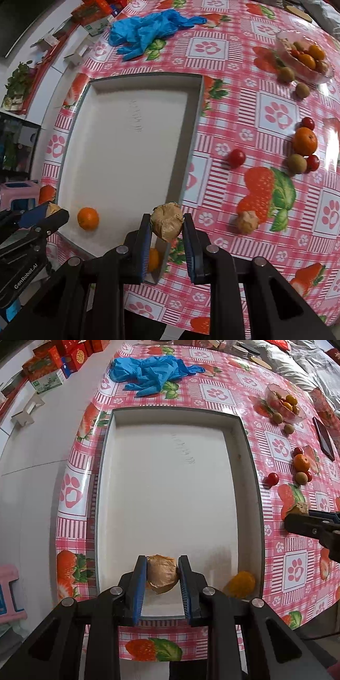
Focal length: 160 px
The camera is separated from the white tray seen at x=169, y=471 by 22.8 centimeters.
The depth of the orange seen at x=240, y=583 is 18.0 centimeters.
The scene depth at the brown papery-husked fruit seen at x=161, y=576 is 10.6 centimeters.
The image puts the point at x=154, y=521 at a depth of 21.2 centimeters.
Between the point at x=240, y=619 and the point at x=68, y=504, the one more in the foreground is the point at x=240, y=619.
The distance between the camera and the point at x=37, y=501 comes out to 21.3 centimeters.
